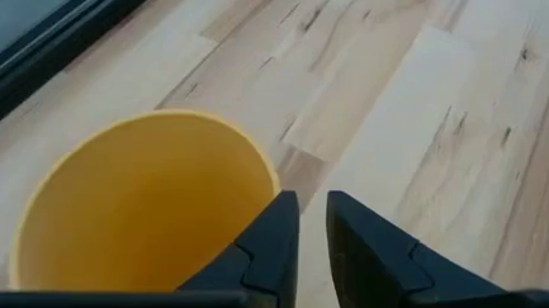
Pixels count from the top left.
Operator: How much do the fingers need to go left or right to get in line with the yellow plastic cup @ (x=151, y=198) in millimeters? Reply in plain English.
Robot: Should be 56 millimeters left.
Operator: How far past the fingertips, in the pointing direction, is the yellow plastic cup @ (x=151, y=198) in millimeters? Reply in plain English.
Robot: 37 millimeters along the approach axis.
